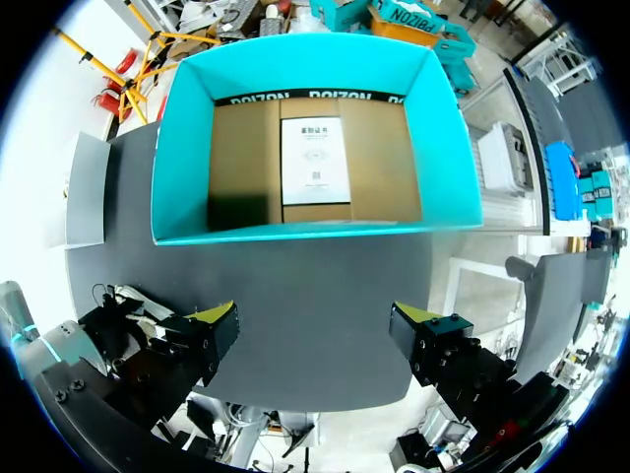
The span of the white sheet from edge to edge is 11 cm.
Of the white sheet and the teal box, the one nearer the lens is the teal box.
